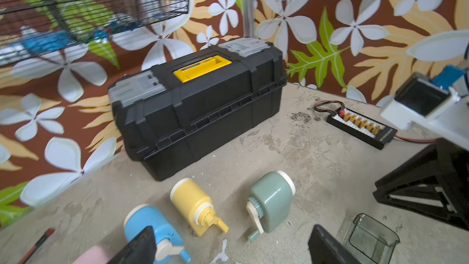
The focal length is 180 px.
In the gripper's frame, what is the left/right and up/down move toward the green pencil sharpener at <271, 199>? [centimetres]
It's 5.5 cm right and 11.2 cm down in the gripper's frame.

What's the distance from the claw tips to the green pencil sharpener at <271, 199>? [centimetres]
About 18.3 cm straight-line.

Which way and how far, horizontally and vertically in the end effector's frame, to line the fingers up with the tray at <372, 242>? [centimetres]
The alignment correction needed for the tray at <372, 242> in gripper coordinates is 22.1 cm right and 18.1 cm down.

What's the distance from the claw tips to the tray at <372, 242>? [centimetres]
About 30.8 cm straight-line.

